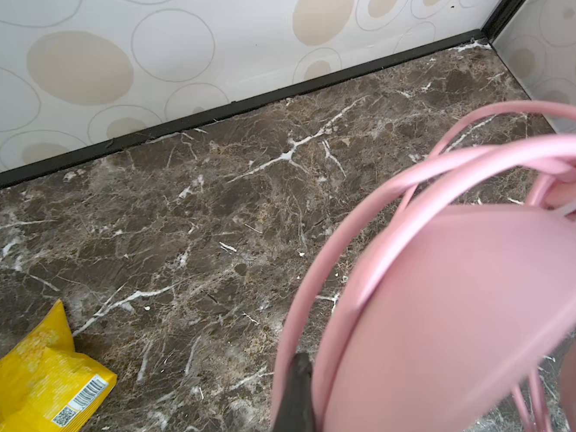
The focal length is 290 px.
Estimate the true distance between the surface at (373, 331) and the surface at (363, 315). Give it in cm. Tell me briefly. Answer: 0.5 centimeters or so.
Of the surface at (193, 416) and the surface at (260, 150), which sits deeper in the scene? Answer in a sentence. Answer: I'd go with the surface at (260, 150).
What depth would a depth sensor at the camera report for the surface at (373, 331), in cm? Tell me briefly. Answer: 6.6 centimeters, roughly.
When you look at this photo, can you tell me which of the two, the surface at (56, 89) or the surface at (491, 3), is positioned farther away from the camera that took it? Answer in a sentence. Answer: The surface at (491, 3) is deeper.
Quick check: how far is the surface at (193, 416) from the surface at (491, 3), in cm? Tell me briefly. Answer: Looks like 84.0 centimeters.
